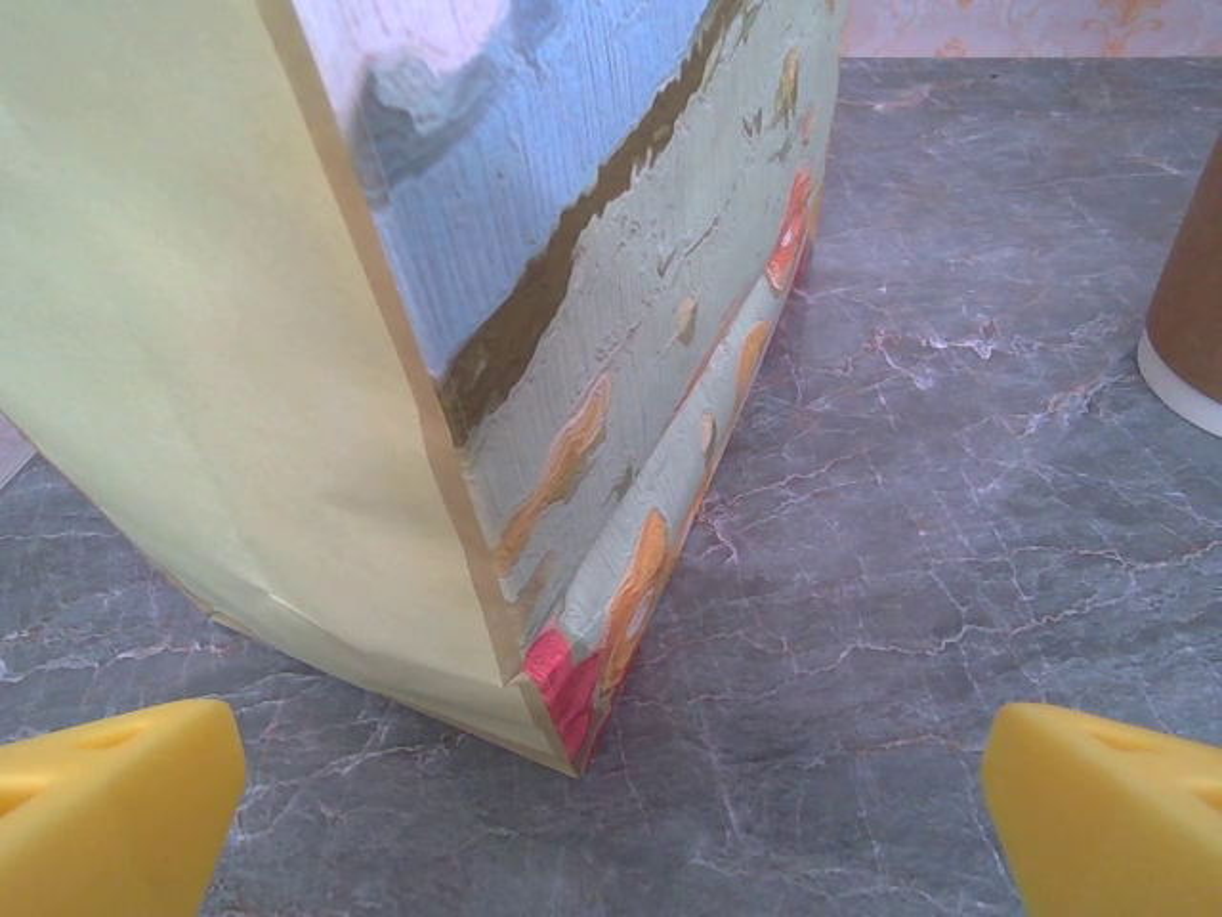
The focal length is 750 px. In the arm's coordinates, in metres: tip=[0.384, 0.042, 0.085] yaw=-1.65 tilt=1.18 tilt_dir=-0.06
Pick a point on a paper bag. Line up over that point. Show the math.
Paper bag: pixel (382, 383)
Spot straight below the gripper: (637, 882)
Offset right in the image ~ -0.020 m
Offset up in the image ~ 0.020 m
Image right, in the arm's axes = (cos(yaw), sin(yaw)) = (cos(-1.65), sin(-1.65)) = (-0.079, -0.997)
Image up, in the arm's axes = (-sin(yaw), cos(yaw)) = (0.997, -0.079)
Move = offset right * image right + offset up * image up = -0.020 * (-0.079, -0.997) + 0.020 * (0.997, -0.079) = (0.022, 0.018) m
Target = tip + move = (0.384, 0.042) + (0.022, 0.018) = (0.406, 0.060) m
Length of the move = sqrt(0.022**2 + 0.018**2) = 0.028 m
Lined up to begin with (within 0.02 m)? 0.028 >= 0.02, so no
